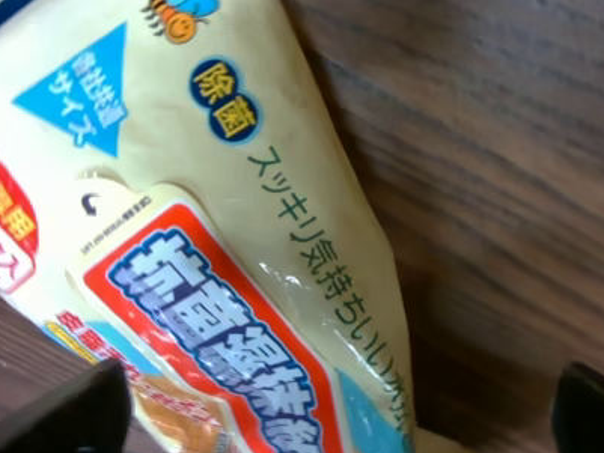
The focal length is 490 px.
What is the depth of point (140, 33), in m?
0.111
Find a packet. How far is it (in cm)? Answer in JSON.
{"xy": [110, 158], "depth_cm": 11.4}
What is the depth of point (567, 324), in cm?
15.0
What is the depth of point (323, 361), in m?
0.118
